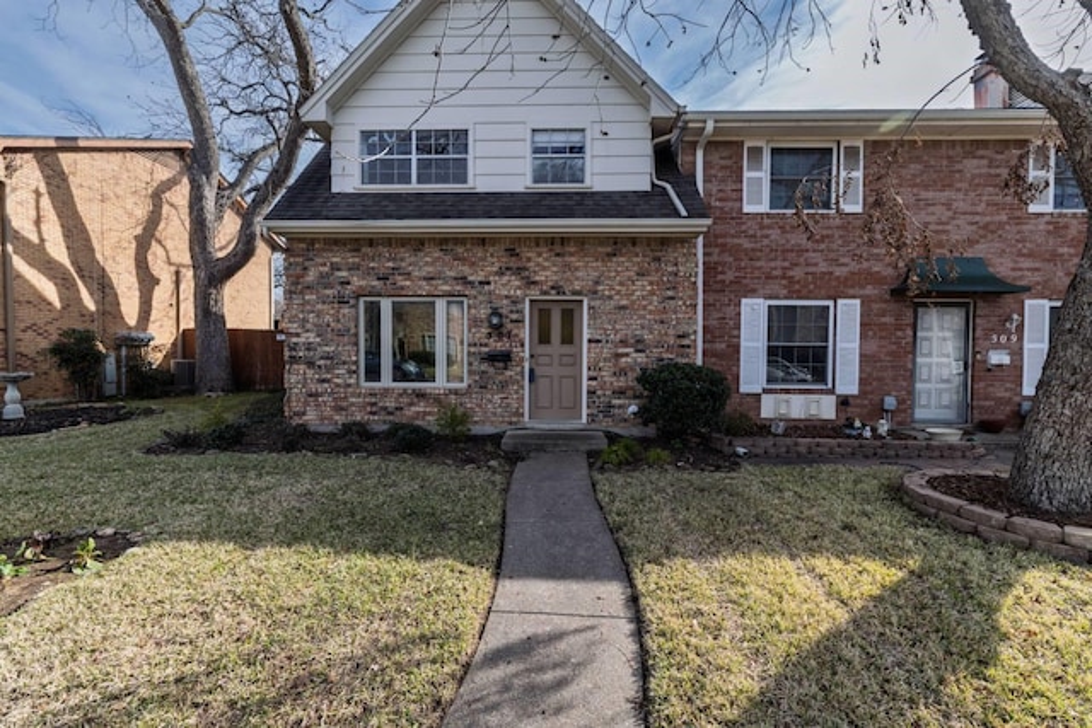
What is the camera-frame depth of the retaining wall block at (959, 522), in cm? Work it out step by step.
Edges: (937, 515), (976, 530)
Physical span parallel to the image plane ≈ 36.4 cm
Span in pixels = √((976 - 937)² + (530 - 515)²) = 42 px
Focal length ≈ 500 px
Distance from the camera = focal length · physical span / span in pixels = 500 · 36.4 / 42 = 433.3 cm
